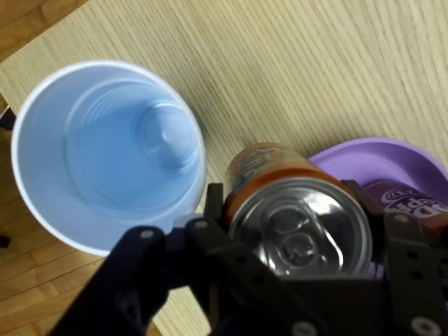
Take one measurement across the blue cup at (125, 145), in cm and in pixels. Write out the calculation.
Real size ≈ 9.1 cm
Endpoints: (18, 187), (195, 119)
Size in pixels = √((195 − 18)² + (187 − 119)²) = 190 px
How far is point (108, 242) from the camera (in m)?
0.17
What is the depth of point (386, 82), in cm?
25.0
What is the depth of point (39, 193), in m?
0.17
